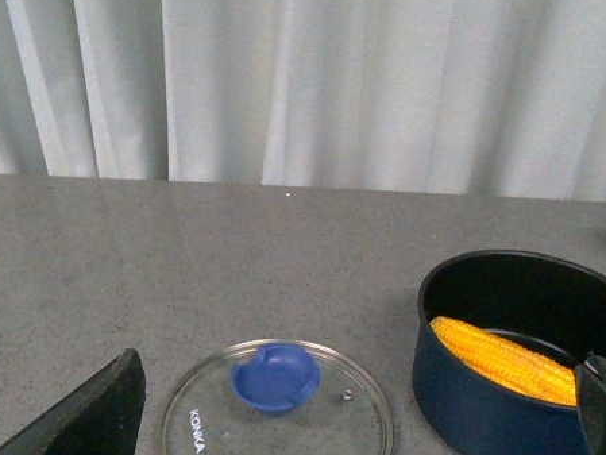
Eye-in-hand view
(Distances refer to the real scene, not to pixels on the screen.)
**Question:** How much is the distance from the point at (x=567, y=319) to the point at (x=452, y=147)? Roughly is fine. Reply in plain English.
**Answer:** 323mm

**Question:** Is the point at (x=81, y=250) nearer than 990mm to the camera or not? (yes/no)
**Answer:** yes

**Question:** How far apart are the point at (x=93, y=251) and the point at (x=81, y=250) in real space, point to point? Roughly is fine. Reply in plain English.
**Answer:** Roughly 15mm.

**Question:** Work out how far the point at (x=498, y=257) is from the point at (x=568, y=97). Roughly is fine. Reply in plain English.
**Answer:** roughly 323mm

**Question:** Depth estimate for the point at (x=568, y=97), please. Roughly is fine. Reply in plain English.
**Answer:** I'd say 651mm.

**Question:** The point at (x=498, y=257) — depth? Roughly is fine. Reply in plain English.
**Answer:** Looks like 436mm.

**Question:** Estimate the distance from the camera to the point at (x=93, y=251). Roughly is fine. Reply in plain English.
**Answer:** That's 594mm.

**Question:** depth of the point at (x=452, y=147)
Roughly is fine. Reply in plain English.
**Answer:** 705mm, roughly.

